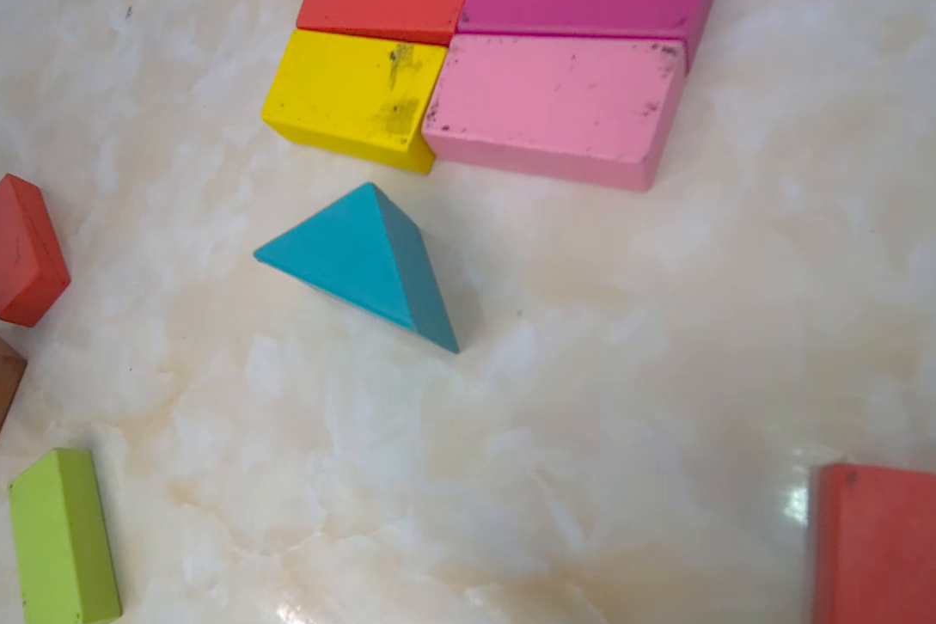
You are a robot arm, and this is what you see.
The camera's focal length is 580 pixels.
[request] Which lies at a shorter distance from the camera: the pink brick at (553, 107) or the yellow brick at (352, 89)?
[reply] The pink brick
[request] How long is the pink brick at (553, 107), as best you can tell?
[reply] Approx. 2.4 in
